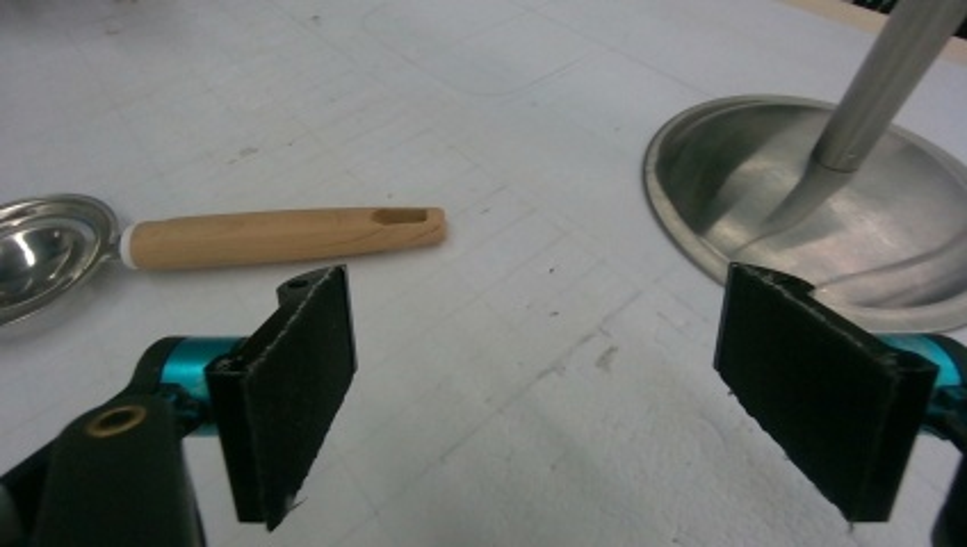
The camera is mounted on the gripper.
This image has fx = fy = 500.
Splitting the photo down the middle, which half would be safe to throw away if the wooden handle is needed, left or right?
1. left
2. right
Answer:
2. right
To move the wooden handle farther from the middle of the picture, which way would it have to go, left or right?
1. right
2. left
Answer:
2. left
